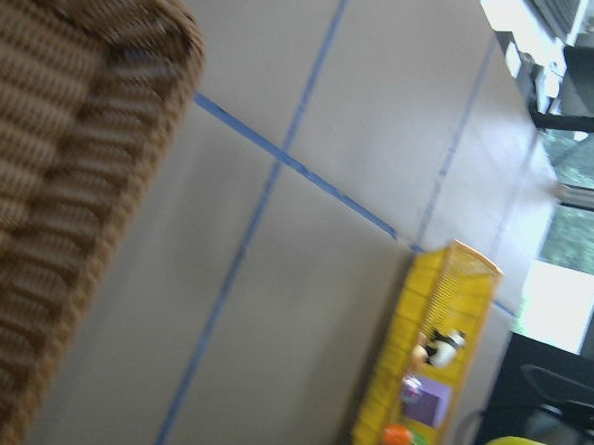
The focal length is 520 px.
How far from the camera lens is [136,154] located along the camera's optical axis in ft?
1.13

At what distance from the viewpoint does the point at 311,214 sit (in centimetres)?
61.7

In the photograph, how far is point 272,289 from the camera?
59.3cm

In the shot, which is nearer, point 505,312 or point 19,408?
point 19,408

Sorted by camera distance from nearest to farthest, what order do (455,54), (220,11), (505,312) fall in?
(220,11) < (455,54) < (505,312)

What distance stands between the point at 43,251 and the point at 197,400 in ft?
0.87

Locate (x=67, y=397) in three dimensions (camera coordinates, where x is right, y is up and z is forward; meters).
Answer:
(-0.184, -0.140, 0.420)

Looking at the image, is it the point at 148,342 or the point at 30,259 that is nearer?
the point at 30,259

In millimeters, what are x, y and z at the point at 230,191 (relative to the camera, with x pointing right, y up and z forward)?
(-64, 31, 506)

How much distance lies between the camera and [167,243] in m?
0.46

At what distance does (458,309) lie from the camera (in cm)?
103.1

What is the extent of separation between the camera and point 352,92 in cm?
62.2

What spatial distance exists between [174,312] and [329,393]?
0.35m

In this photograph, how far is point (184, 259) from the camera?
48.1cm

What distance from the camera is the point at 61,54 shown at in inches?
13.47

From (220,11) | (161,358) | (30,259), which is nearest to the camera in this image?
(30,259)

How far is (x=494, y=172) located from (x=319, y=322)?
580mm

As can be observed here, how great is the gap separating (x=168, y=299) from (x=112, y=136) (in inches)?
7.07

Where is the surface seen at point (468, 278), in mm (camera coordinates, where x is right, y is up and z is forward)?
(337, -110, 1031)

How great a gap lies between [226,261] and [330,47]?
0.26m

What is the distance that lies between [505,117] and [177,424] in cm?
85.2

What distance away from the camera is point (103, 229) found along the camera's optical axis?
1.100 feet
